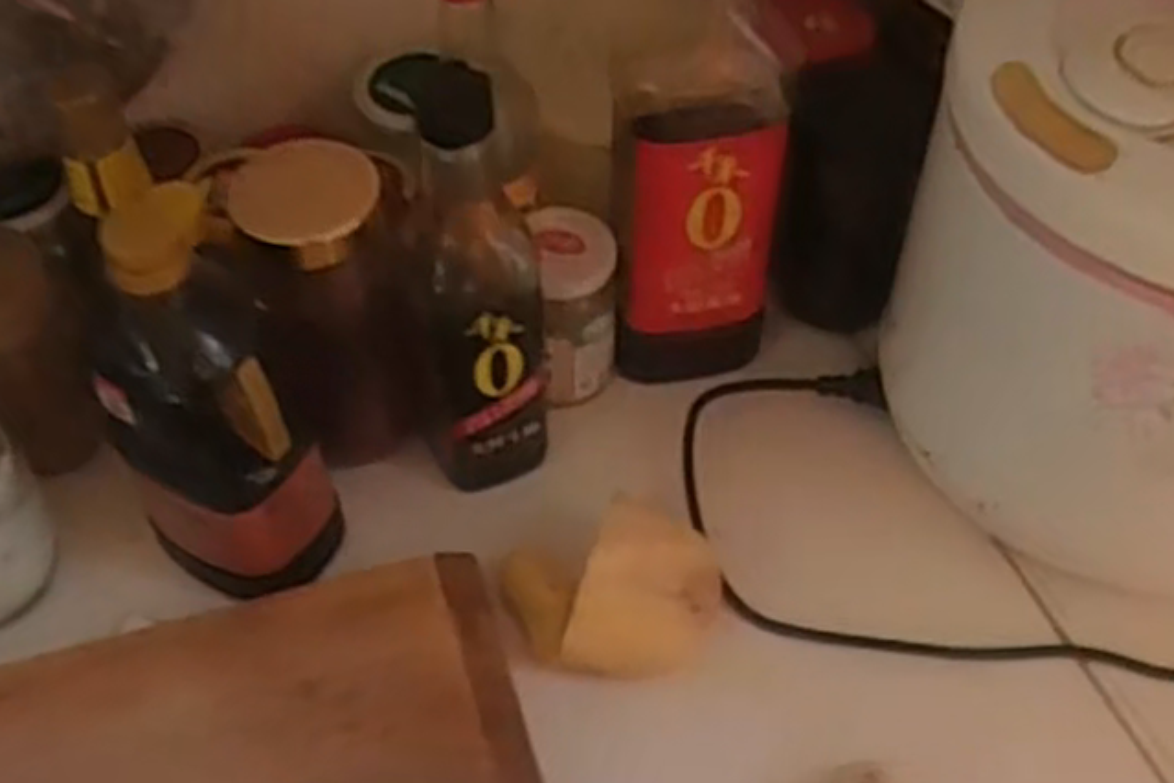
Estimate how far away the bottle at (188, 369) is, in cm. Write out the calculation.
Opposite edges: (93, 156), (278, 591)
Physical size: about 21.5 cm
Size in the image = sqrt((278 - 93)^2 + (591 - 156)^2) = 473 px
Focal length: about 1310 px
Distance = focal length * physical size / size in the image = 1310 * 21.5 / 473 = 59.5 cm
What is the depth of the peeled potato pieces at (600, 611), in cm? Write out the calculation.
Opposite edges: (500, 585), (721, 585)
Physical size: about 10.8 cm
Size in the image = 721 - 500 = 221 px
Distance = focal length * physical size / size in the image = 1310 * 10.8 / 221 = 64.0 cm
